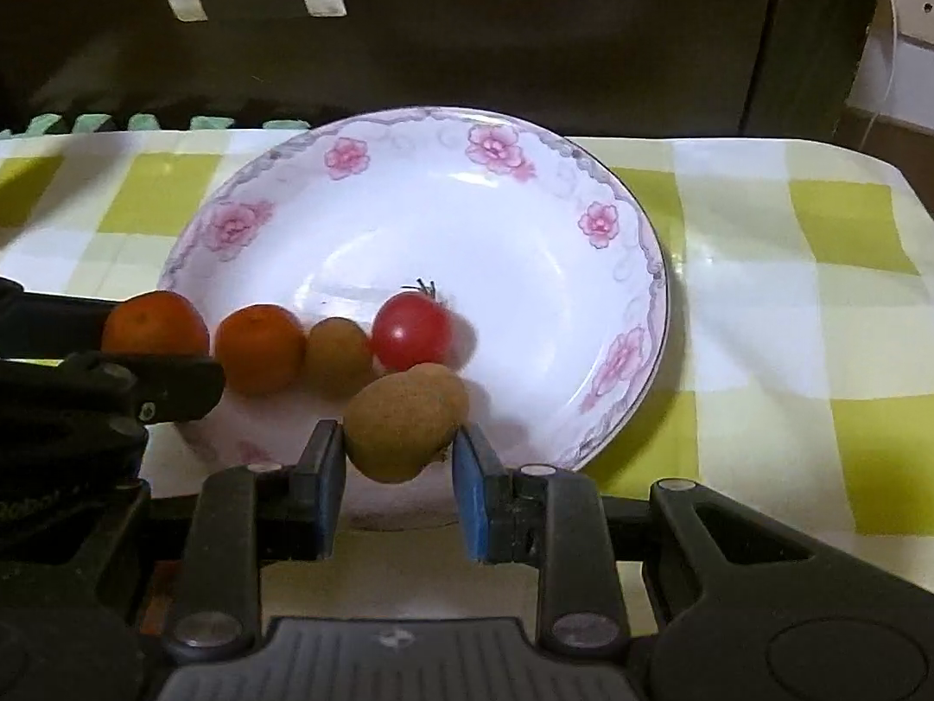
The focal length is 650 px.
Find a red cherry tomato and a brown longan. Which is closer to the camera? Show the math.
Red cherry tomato: at (410, 331), depth ≈ 21.2 cm
Brown longan: at (403, 424), depth ≈ 13.7 cm
Depths: 13.7 < 21.2
Closer to the camera: brown longan
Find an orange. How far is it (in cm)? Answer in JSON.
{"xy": [155, 324], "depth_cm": 17.2}
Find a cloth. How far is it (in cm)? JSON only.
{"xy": [822, 312], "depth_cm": 21.4}
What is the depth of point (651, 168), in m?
0.274
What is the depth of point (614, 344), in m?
0.206
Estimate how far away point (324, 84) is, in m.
0.314
